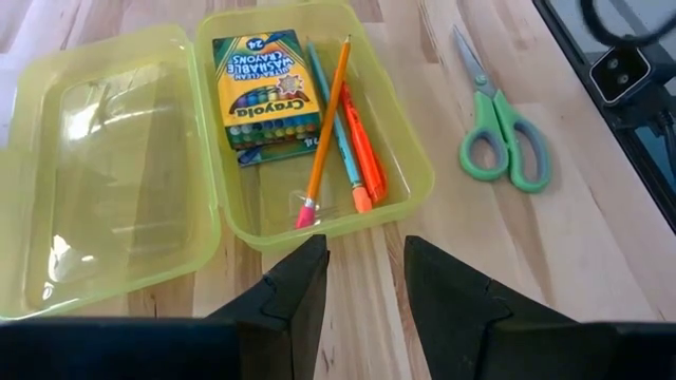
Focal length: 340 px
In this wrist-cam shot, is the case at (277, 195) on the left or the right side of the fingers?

left

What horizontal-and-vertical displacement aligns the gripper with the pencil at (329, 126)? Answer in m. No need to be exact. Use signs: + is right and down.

-0.02, -0.01

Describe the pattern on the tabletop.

Wood grain in planks

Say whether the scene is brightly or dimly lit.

Brightly lit

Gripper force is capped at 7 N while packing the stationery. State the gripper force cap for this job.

7 N

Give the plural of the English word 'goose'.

Geese

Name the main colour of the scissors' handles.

Green

